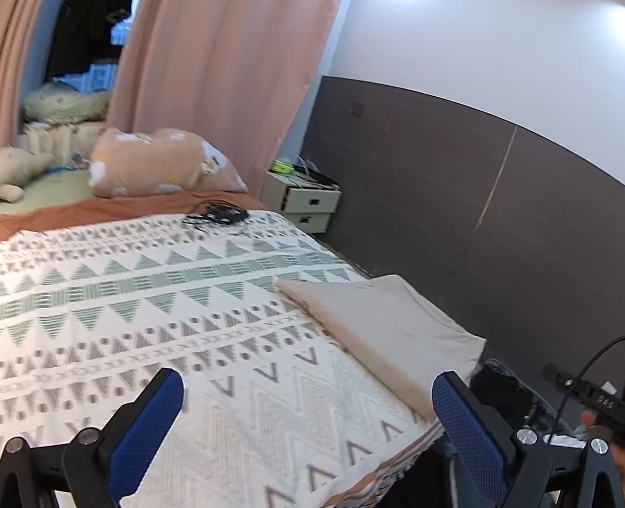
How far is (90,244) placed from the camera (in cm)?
68.7

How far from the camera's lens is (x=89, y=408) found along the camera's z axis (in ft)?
1.059

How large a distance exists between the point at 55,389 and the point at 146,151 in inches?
38.55

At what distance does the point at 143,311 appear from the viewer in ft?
1.786

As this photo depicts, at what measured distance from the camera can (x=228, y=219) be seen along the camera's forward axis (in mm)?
1003

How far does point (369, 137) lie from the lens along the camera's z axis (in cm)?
178.3

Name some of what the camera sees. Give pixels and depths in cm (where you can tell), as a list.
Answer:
- patterned bedspread (110, 307): 52.3 cm
- plush pillow (160, 164): 105.5 cm
- black cable (219, 214)

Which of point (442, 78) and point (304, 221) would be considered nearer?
point (442, 78)

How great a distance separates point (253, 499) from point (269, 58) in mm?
1975

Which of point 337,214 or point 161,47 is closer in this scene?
point 161,47

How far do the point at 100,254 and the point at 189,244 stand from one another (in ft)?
0.865

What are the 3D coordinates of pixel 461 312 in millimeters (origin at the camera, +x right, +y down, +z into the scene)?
(794, 292, 1458)

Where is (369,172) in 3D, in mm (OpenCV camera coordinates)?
(346, -504, 1810)

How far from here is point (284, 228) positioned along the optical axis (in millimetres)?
1093

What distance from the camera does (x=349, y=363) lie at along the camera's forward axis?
0.570 meters

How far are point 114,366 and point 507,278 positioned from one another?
156.1 centimetres

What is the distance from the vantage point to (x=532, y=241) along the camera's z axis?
1.171 metres

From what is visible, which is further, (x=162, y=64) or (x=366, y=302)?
(x=162, y=64)
